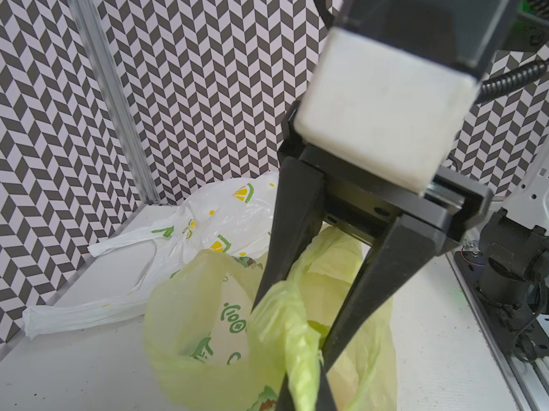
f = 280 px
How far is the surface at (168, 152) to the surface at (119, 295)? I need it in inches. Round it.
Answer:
Somewhere around 14 inches.
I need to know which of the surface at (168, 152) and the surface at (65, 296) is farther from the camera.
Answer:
The surface at (168, 152) is deeper.
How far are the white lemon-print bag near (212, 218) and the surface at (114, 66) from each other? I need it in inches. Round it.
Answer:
Around 15 inches.
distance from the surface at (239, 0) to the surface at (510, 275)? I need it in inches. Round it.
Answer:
That's roughly 25 inches.
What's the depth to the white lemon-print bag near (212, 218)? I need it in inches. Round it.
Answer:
22 inches or so.
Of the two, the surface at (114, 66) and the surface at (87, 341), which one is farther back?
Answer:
The surface at (114, 66) is further.
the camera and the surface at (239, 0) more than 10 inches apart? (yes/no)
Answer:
Yes
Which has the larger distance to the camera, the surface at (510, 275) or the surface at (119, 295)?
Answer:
The surface at (119, 295) sits farther back.
